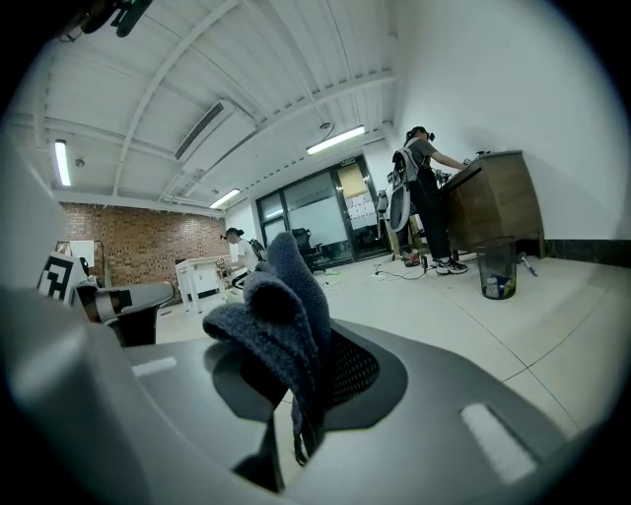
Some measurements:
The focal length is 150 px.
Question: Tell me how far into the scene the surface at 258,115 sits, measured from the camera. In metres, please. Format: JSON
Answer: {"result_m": 2.018}

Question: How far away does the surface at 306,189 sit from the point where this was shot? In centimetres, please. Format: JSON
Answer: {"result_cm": 409.9}

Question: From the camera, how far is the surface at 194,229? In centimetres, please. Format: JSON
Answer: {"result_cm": 369.0}

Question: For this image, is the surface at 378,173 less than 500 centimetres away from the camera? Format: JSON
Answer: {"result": true}

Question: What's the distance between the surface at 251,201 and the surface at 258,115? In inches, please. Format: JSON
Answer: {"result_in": 111.1}

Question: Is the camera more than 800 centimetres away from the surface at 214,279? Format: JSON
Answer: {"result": false}

